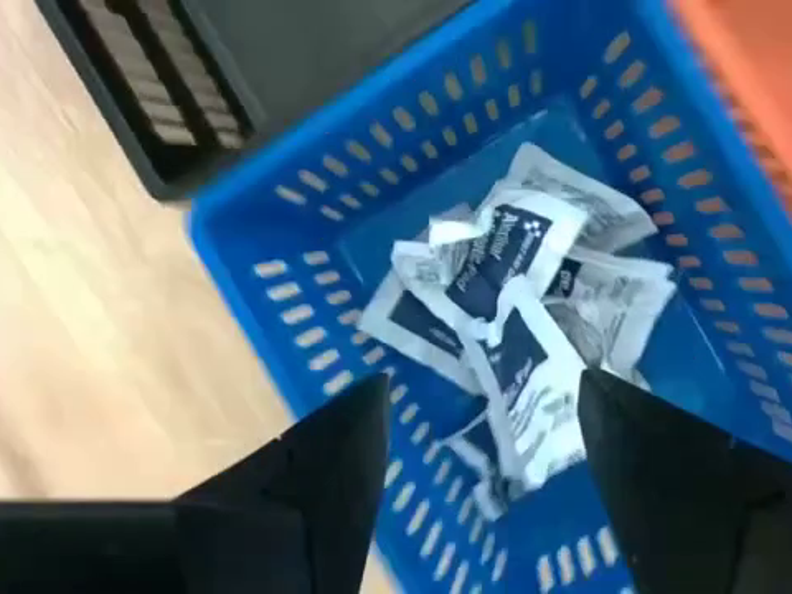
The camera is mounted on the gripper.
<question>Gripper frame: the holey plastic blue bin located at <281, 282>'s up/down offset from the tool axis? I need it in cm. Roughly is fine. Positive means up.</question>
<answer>+1</answer>
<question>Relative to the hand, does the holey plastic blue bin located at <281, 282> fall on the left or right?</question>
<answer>left</answer>
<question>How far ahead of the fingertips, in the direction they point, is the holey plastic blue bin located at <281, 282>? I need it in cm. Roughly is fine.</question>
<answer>4</answer>
